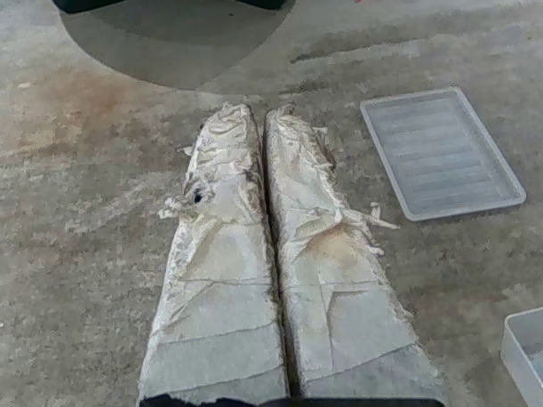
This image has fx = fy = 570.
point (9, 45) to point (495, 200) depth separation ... 36.4 centimetres
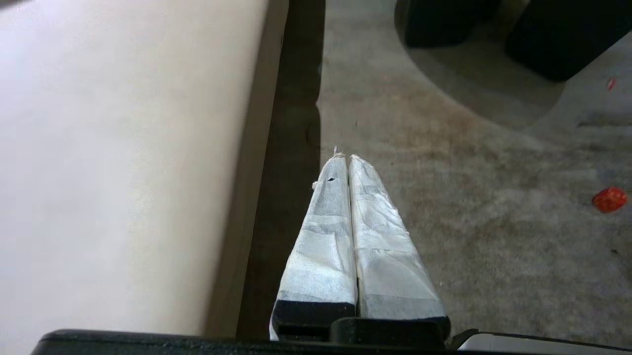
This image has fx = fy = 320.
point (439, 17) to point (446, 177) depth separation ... 16.4 centimetres
